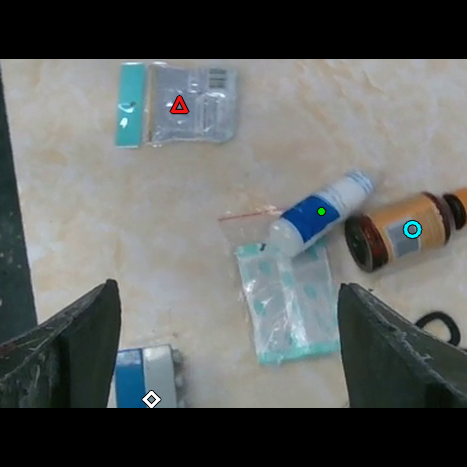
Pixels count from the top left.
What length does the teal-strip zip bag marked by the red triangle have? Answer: 9.8 centimeters
